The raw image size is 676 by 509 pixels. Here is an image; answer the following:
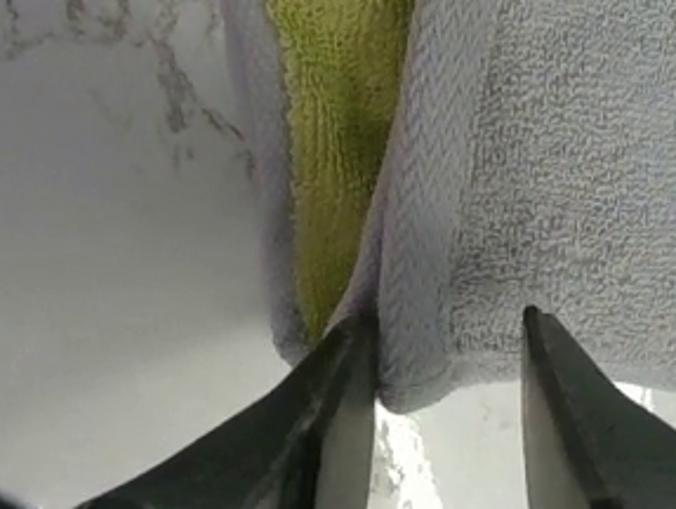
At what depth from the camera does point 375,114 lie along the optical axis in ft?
0.463

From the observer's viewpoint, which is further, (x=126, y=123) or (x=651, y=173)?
(x=651, y=173)

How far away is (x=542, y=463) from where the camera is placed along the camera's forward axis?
0.368ft

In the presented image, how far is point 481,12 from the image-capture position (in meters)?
0.127

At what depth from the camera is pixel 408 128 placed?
0.425 feet

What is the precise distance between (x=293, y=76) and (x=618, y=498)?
0.266ft

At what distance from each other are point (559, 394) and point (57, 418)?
0.084 meters

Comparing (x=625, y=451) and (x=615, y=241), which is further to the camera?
(x=615, y=241)

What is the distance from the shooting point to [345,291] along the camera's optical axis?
0.150 metres

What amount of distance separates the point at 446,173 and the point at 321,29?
0.027 m

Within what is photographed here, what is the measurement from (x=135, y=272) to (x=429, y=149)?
0.050 meters

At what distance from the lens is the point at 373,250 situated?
141 mm

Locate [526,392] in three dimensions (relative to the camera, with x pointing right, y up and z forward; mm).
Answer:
(28, -21, 137)

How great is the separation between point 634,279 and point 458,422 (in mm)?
50

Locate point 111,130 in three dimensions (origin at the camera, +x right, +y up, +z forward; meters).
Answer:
(-0.032, 0.018, 0.135)

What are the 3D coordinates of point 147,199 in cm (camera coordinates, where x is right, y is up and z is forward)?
(-2.8, 0.8, 14.2)

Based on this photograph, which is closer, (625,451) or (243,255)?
(625,451)

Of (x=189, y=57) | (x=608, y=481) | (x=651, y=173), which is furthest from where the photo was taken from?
(x=651, y=173)

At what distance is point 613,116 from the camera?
150 millimetres

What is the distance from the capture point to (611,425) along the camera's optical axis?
0.317ft

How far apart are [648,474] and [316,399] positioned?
0.131ft

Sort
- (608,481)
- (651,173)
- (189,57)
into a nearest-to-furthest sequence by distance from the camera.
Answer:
(608,481) → (189,57) → (651,173)

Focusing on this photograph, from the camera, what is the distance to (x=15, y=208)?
5.33 inches
